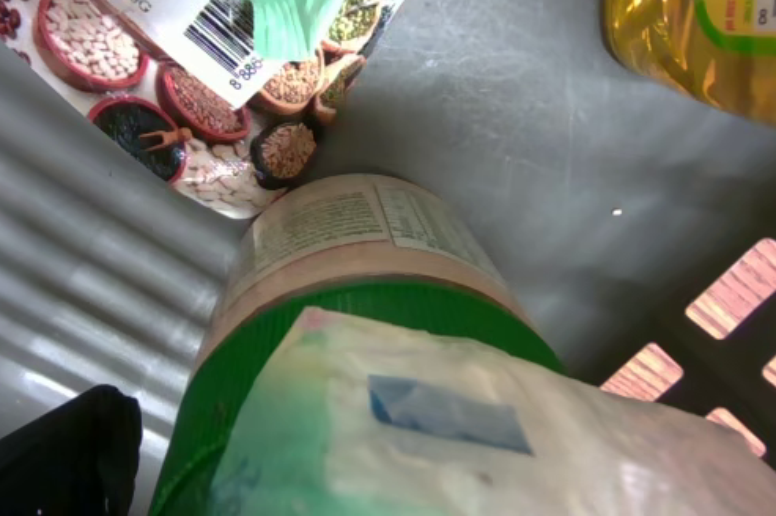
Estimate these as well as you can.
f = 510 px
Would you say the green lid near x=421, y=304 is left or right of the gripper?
The green lid near x=421, y=304? right.

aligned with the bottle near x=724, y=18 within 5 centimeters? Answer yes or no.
no

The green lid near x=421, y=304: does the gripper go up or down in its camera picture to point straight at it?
Nudge it up.

